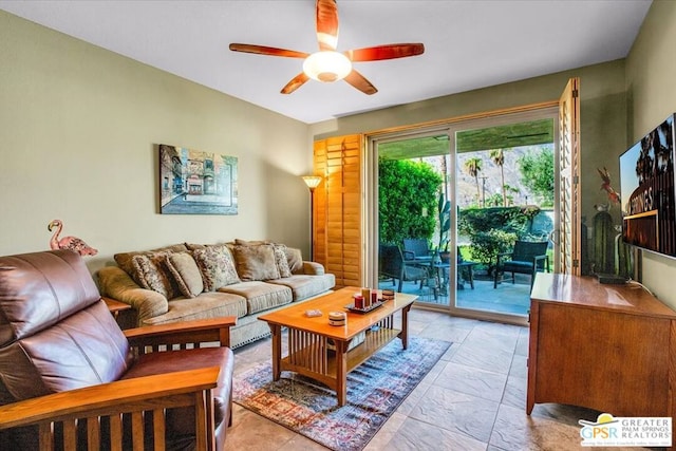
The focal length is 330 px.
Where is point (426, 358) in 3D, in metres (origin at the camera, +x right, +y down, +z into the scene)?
(0.73, 1.11, 2.74)

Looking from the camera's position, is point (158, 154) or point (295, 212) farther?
point (295, 212)

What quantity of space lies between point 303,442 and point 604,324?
5.71 feet

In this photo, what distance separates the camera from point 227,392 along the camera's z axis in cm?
150

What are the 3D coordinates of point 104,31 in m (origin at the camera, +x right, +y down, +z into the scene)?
(-1.83, -1.52, 2.58)

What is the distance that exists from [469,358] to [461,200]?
6.32ft

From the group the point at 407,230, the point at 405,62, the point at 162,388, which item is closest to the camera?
the point at 162,388

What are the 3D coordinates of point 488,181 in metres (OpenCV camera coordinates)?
(1.76, -0.52, 3.86)

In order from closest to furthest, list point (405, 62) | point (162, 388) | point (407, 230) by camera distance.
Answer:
1. point (162, 388)
2. point (405, 62)
3. point (407, 230)

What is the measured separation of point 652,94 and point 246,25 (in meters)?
2.93

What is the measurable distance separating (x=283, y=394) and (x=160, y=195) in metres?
2.26

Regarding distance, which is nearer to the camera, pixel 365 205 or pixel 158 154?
pixel 158 154

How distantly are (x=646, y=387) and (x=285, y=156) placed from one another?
13.8ft

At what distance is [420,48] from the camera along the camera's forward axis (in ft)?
6.74

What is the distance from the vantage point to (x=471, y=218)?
156 inches

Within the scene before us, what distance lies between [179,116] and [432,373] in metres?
3.40

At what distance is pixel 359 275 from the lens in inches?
175

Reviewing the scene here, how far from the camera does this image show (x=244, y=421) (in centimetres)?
193

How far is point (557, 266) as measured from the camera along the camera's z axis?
136 inches

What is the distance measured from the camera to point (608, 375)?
1786 mm

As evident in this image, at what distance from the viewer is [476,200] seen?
3928 mm

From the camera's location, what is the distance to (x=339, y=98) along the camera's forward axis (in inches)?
158

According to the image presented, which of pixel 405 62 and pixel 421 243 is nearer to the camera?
pixel 405 62
